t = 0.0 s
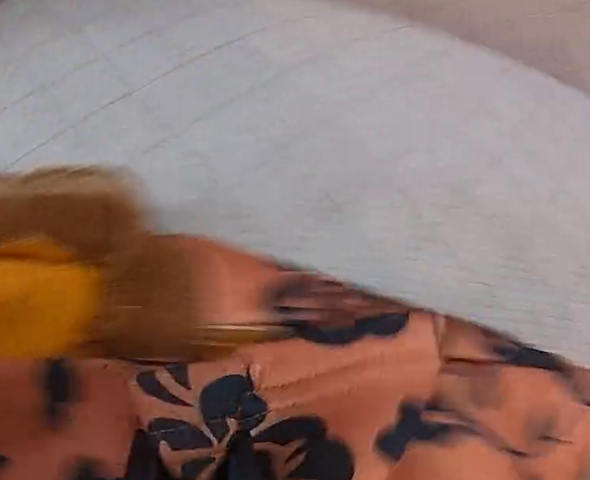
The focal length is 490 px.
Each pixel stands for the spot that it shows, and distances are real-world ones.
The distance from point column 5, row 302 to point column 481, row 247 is 0.190 metres.
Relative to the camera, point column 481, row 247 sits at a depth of 0.205 metres.
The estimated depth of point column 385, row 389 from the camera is 0.141 metres.
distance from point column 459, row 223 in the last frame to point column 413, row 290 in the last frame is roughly 0.045 metres
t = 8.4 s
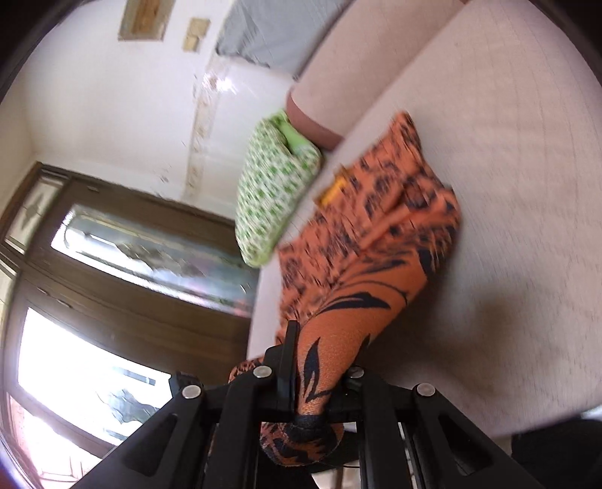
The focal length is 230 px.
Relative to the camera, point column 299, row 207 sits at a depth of 0.762 metres.
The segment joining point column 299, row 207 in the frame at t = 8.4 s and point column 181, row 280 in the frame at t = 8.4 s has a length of 0.832 metres.
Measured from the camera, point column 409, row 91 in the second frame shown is 0.336 metres away.
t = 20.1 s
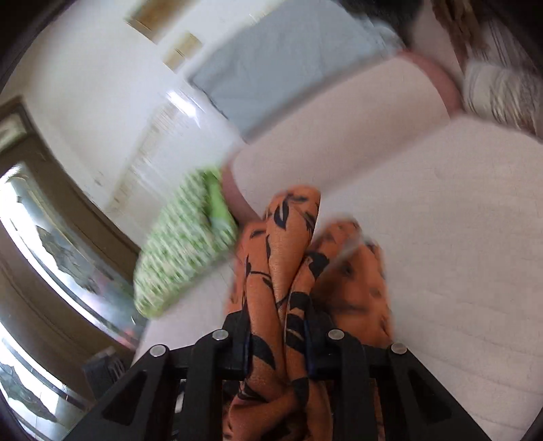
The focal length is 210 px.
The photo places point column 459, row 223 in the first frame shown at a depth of 0.208 metres.
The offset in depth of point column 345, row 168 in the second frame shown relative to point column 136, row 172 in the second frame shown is -0.695 metres.
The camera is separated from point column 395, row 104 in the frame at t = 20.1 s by 0.362 metres.
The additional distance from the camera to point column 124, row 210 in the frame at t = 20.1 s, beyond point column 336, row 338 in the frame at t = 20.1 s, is 0.974 metres.
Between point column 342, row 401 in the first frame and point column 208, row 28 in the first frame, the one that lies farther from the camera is point column 208, row 28 in the first frame.
